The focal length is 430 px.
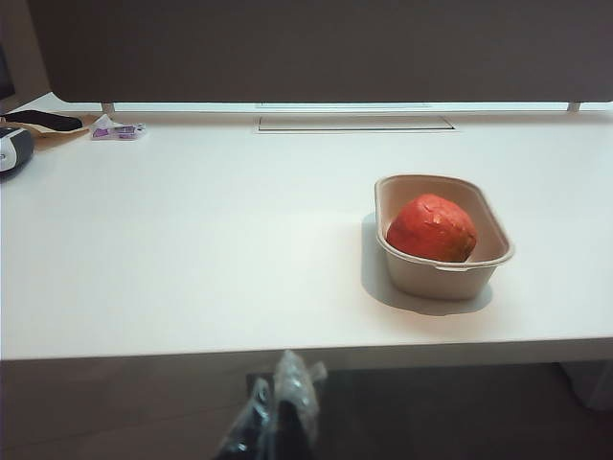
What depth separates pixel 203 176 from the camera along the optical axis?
612mm

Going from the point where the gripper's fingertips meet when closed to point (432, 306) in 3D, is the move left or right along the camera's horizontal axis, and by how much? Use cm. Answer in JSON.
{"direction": "right", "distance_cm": 10.8}

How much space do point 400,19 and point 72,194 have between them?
656mm

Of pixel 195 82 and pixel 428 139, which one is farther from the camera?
pixel 195 82

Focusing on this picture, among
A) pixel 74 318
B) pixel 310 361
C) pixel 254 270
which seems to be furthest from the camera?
pixel 254 270

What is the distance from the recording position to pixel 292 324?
344 mm

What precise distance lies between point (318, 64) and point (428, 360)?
2.285ft

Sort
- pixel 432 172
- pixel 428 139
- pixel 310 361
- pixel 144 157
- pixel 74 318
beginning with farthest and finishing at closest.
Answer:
pixel 428 139, pixel 144 157, pixel 432 172, pixel 74 318, pixel 310 361

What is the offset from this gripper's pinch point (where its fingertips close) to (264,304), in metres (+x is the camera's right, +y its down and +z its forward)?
(-0.033, 0.024, 0.271)

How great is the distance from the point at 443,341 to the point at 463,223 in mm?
100

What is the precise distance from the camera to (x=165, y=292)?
0.380m

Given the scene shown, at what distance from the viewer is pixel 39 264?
0.416 meters

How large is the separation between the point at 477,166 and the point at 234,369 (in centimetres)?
49.3

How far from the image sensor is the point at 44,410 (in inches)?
12.83

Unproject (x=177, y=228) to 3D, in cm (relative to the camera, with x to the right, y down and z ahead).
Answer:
(-15.1, -0.3, 48.1)

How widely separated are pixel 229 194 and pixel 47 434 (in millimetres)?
320

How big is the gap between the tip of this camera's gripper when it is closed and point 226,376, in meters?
0.246

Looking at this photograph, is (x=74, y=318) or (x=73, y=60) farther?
(x=73, y=60)

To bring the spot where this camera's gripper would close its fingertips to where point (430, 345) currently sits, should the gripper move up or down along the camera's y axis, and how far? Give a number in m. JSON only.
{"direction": "down", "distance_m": 0.048}

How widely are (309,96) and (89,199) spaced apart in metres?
0.515

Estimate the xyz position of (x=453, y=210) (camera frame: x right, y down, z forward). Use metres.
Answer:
(0.118, -0.018, 0.369)

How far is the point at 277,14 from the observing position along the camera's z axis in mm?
818

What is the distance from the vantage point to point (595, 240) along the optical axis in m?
0.465

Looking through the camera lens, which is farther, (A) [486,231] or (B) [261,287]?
(A) [486,231]

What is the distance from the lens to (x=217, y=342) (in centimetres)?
32.5

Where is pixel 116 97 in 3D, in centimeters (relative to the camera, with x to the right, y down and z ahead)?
(-40.1, -27.1, 88.4)

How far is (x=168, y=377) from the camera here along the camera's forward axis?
0.319 m
